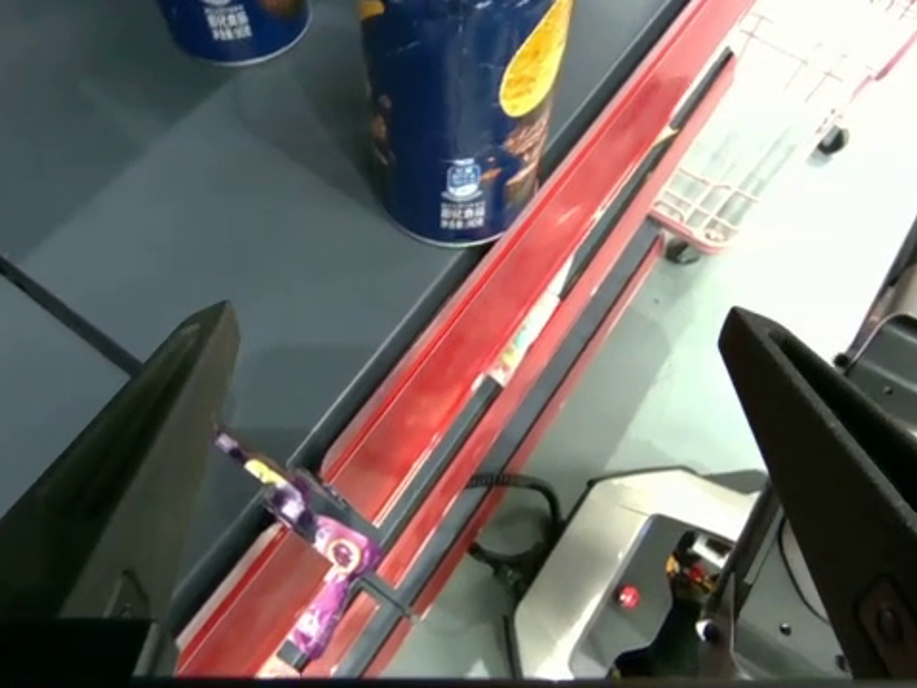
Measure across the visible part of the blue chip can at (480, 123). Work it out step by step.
Actual size ~ 5.9 cm
Endpoints: (371, 123), (547, 123)
Apparent size = 547 - 371 = 176 px
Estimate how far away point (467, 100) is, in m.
0.19
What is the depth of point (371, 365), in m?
0.23
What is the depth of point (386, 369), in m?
0.23
